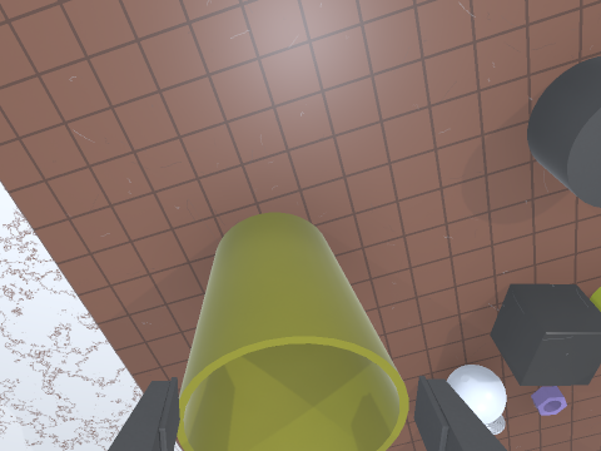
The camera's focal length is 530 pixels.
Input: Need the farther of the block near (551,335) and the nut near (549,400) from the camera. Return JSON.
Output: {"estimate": "nut"}
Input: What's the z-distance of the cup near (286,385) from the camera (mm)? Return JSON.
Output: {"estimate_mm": 228}
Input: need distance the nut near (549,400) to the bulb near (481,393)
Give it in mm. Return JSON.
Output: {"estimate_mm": 65}
